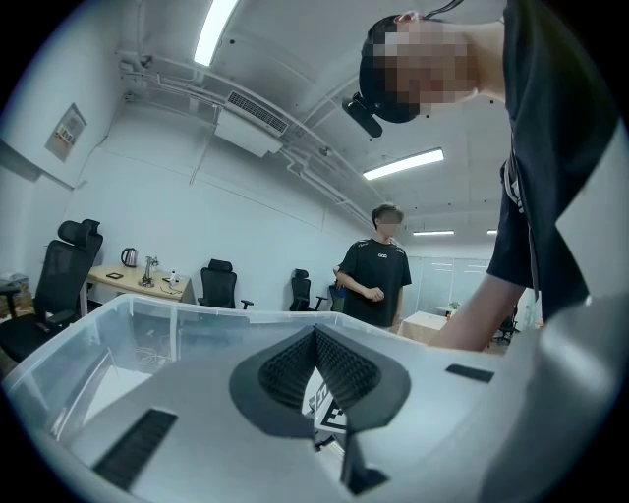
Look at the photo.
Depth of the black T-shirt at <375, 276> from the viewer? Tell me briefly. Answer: Depth: 0.97 metres.
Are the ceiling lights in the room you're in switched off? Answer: No, the ceiling lights are on.
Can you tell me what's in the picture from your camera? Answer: A fisheye view past dark gripper fingers shows a clear plastic container, a person in a cap leaning in close on the right, another person standing behind, and a white room with black office chairs and a wooden table.
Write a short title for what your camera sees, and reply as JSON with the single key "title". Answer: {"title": "Gripper at a Clear Plastic Bin in a White Office"}
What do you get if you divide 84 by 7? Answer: 84 divided by 7 is 12.
